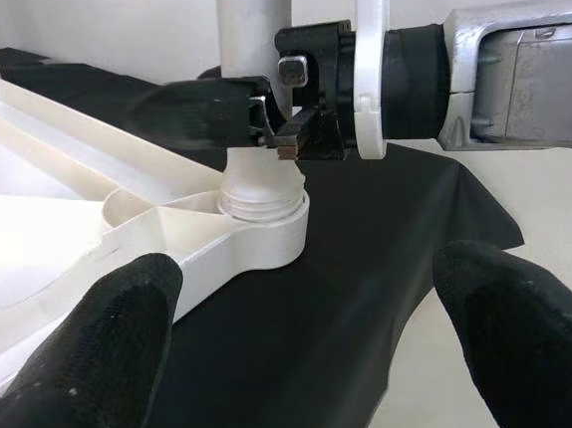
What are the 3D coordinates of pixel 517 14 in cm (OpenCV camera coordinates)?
(7.7, -6.6, 13.4)

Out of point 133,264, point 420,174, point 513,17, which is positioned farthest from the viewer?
point 420,174

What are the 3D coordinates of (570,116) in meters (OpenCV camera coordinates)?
(0.095, -0.032, 0.135)

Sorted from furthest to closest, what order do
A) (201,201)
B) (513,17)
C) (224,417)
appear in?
(201,201)
(224,417)
(513,17)

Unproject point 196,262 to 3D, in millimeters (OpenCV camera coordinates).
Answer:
(-51, 28, 232)

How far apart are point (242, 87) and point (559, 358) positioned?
0.513 feet

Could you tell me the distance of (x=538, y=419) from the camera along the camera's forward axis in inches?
2.58

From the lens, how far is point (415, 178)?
40.9 centimetres

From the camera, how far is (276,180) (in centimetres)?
25.0

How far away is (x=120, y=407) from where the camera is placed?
0.203 ft

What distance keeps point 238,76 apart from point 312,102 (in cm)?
4.8

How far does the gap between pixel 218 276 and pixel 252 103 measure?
0.399 feet

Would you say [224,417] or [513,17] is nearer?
[513,17]

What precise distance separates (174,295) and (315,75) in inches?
4.88

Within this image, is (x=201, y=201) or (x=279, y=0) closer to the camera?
(x=279, y=0)

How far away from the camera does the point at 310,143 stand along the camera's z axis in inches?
7.61

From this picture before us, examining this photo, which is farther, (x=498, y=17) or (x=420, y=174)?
(x=420, y=174)

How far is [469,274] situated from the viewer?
0.279 ft

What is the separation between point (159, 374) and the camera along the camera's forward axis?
83 mm

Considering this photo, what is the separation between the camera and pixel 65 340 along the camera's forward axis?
64 millimetres

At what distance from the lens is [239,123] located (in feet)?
0.600

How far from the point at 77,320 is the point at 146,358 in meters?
0.014
